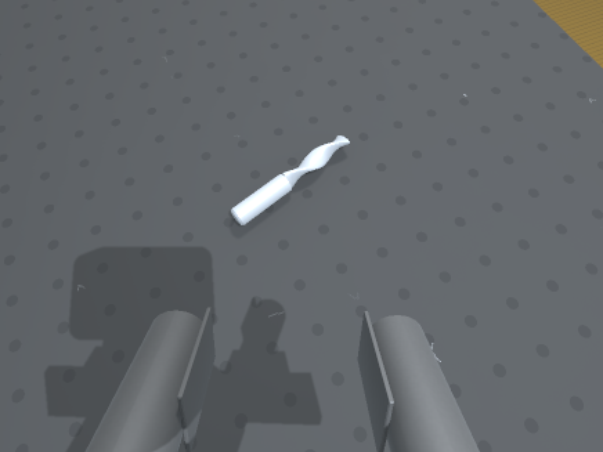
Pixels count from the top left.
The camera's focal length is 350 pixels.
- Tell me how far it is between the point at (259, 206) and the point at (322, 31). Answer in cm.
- 17.1 cm
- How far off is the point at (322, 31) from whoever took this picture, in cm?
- 28.8 cm
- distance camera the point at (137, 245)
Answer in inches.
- 8.6 in
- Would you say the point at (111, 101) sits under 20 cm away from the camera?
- No
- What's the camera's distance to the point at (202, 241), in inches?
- 8.6 in
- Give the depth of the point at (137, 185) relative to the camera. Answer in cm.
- 23.3 cm
